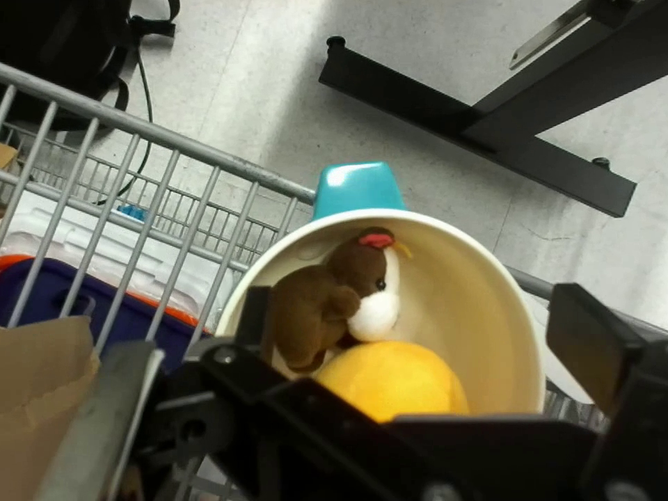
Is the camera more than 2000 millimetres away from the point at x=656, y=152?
no
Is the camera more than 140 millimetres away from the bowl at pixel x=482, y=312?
yes
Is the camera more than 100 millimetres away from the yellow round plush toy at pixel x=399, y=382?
yes
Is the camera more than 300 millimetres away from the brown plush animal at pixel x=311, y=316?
no
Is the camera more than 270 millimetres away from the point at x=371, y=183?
no
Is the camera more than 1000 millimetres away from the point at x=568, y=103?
no
